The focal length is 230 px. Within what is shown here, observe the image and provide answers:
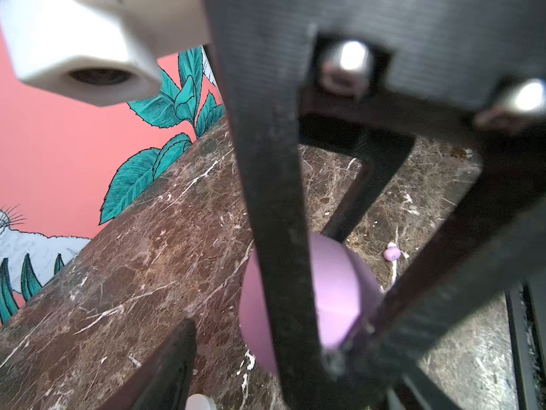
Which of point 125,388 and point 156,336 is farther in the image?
point 156,336

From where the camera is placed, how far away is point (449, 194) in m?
0.364

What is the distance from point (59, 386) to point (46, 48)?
447mm

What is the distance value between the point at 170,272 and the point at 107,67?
392mm

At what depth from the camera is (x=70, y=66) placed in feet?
0.205

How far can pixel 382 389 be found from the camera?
49 millimetres

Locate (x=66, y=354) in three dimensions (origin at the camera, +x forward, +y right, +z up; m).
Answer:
(0.355, -0.310, -0.210)

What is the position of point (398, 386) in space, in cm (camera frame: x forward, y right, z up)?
(6.7, 3.6, -4.9)

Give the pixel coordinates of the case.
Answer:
[339, 284]

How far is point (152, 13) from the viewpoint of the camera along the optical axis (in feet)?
0.217

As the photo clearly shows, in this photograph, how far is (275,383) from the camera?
0.265 metres

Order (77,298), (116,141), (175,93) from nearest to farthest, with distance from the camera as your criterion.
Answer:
(77,298)
(116,141)
(175,93)

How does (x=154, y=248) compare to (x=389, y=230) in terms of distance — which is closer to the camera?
(x=389, y=230)

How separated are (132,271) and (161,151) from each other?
361mm

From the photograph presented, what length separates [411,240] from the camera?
0.331 m

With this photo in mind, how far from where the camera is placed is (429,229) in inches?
13.21

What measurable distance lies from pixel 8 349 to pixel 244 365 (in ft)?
1.359

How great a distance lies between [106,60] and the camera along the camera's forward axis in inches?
2.49
